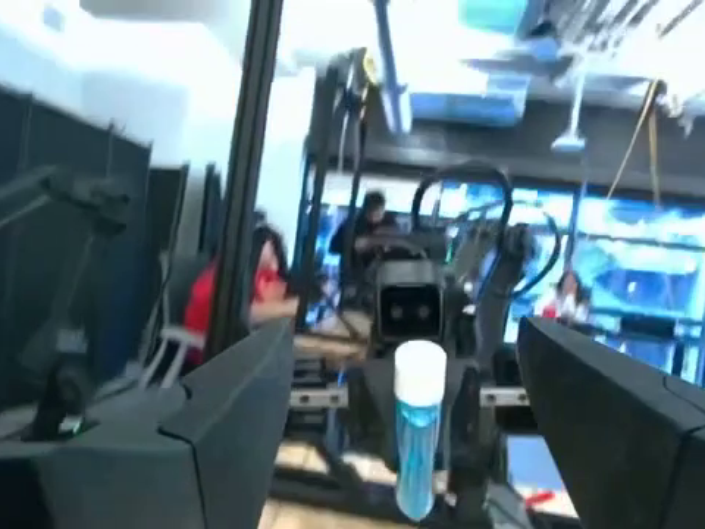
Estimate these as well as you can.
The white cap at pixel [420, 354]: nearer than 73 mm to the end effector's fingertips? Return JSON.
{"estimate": false}
